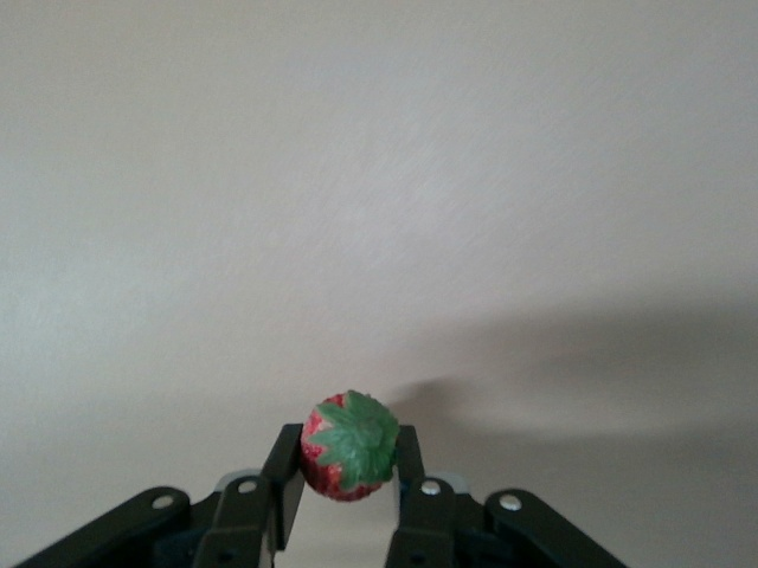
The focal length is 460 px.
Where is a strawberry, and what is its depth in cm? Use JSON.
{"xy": [347, 447], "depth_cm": 13.8}
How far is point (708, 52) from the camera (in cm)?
16.6
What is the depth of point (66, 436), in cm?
26.8
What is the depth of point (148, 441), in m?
0.249
